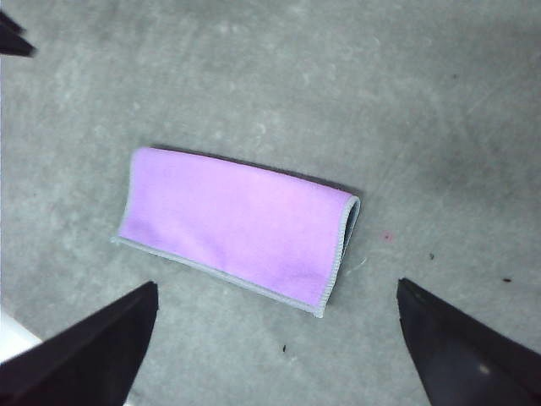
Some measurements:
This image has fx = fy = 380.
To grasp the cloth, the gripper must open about one hundred fourteen millimetres.
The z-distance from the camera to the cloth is three hundred seventy-three millimetres.
